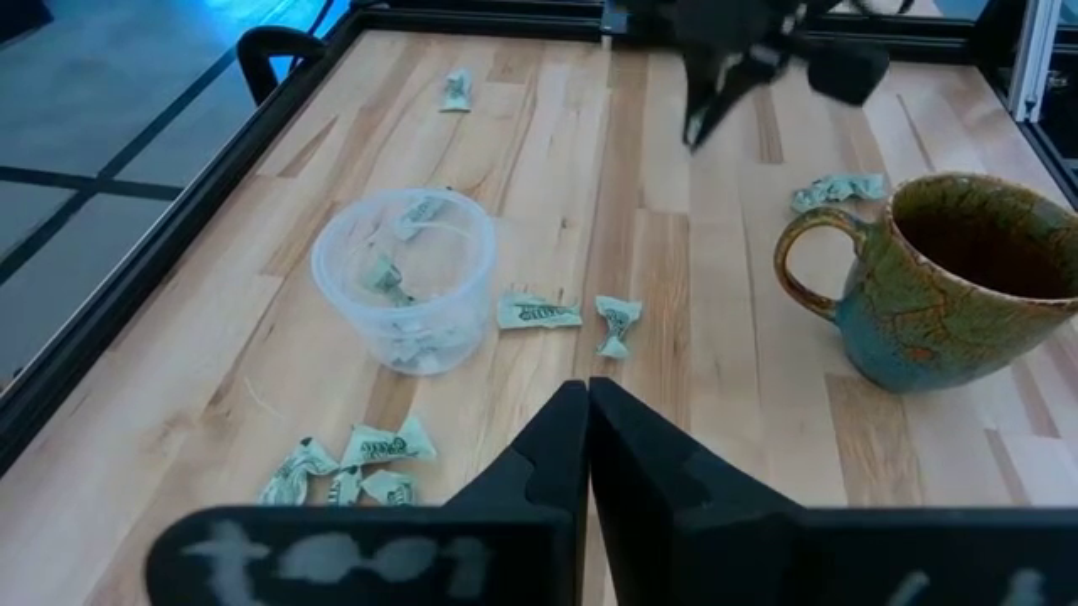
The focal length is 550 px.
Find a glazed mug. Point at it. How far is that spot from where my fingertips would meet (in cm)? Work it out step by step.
Where the fingertips would meet: at (593, 404), depth ~ 11.0 cm
Glazed mug: at (960, 295), depth ~ 26.1 cm
Ahead = object depth - fingertip depth = 26.1 - 11.0 = 15.1 cm
Right of the fingertips ~ 19.2 cm
Down from the fingertips ~ -2.6 cm
Distance = sqrt(ahead**2 + right**2 + down**2) = sqrt(15.1**2 + 19.2**2 + (-2.6)**2) = 24.6 cm
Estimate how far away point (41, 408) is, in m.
0.337
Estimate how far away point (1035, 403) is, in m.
0.340
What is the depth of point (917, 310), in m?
0.283
